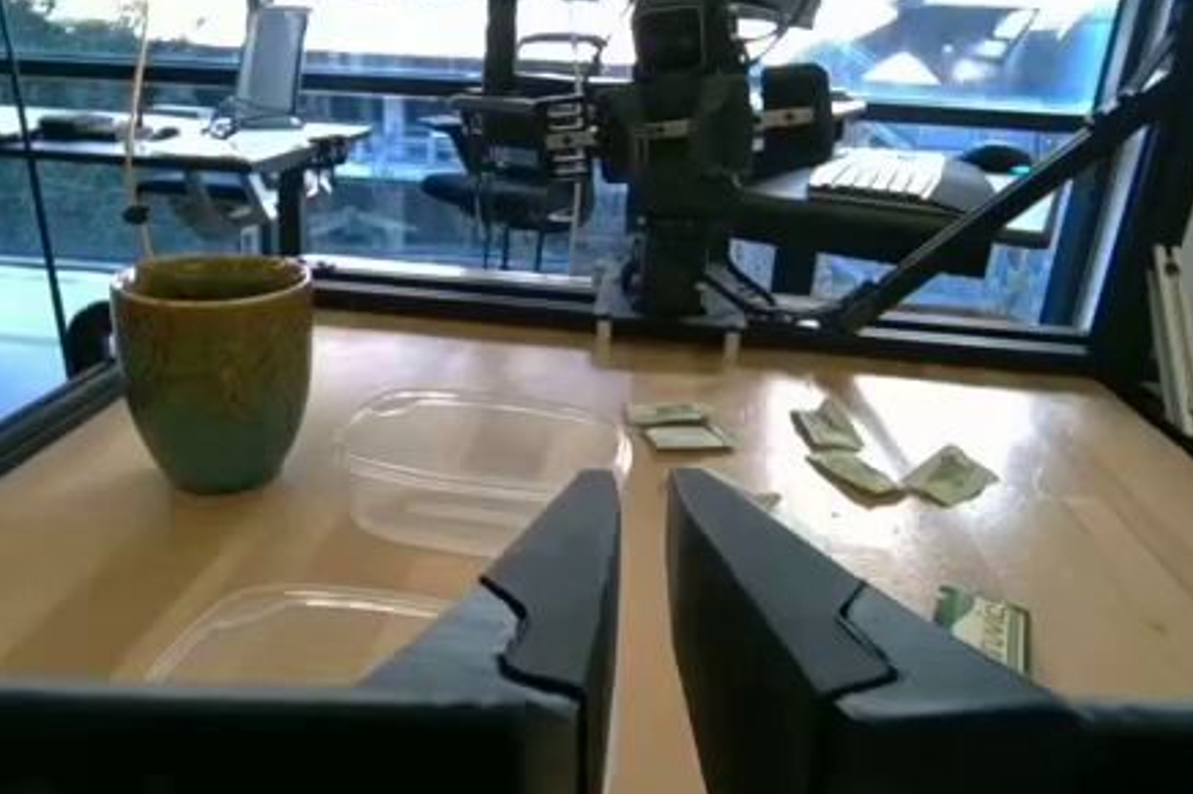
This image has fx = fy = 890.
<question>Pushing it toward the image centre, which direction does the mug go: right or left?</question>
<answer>Right</answer>
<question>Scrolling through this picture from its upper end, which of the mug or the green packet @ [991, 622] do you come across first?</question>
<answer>The mug</answer>
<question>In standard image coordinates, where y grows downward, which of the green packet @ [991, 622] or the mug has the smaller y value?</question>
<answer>The mug</answer>
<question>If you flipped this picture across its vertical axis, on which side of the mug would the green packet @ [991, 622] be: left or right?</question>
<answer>Left</answer>
